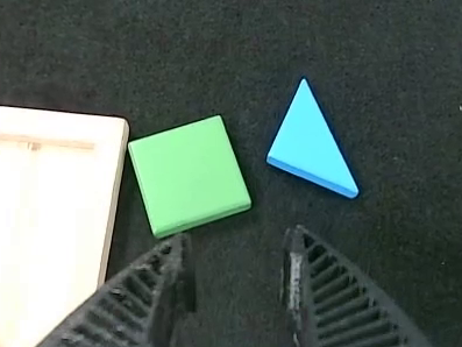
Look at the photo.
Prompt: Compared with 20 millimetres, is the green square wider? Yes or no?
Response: Yes

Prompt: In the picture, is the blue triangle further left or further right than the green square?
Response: Right

